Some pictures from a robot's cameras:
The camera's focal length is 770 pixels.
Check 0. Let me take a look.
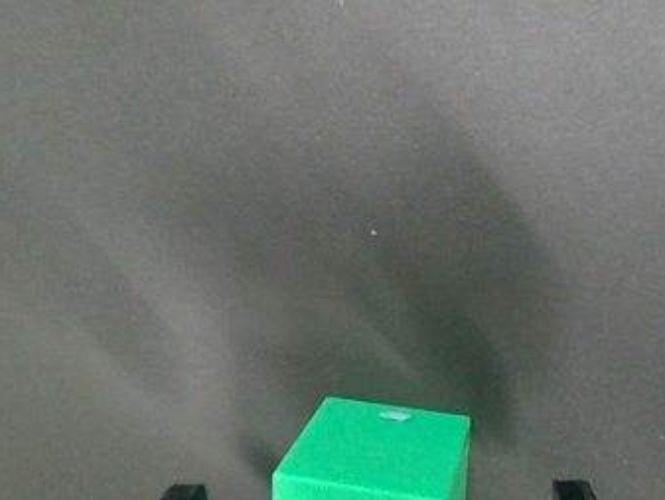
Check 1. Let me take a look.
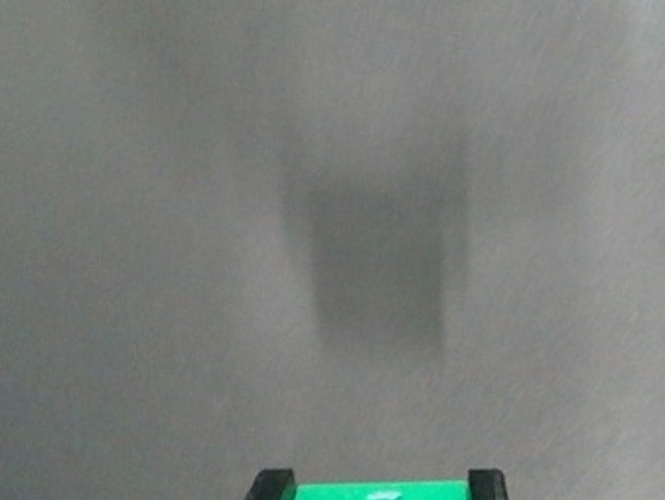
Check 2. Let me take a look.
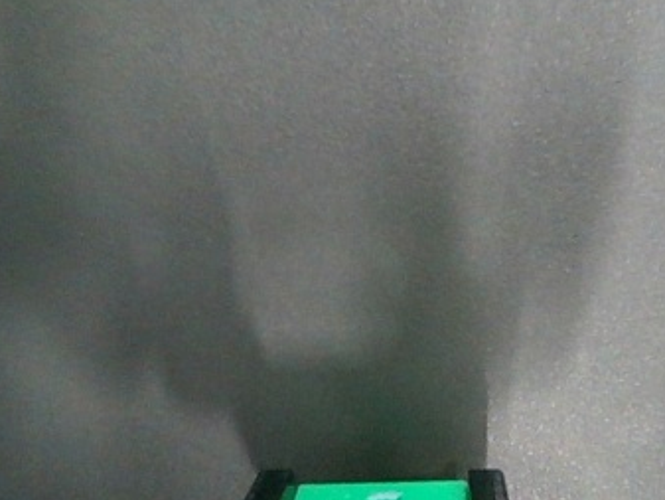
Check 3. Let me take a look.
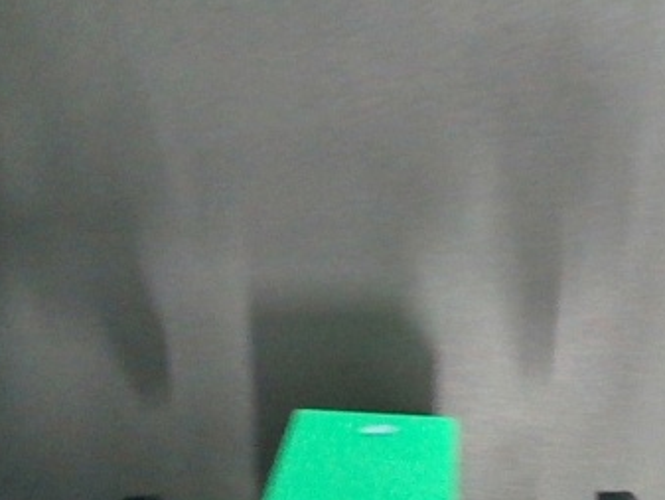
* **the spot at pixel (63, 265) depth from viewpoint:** 181 mm
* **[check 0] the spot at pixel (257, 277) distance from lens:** 180 mm
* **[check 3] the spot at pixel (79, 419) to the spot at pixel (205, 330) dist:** 39 mm
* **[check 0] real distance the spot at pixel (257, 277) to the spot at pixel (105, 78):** 55 mm
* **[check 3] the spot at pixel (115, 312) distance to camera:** 184 mm
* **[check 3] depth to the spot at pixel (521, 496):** 189 mm
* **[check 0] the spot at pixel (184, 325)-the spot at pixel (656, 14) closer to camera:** the spot at pixel (656, 14)
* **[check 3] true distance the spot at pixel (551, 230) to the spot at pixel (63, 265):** 111 mm
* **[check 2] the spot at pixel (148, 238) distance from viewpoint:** 163 mm
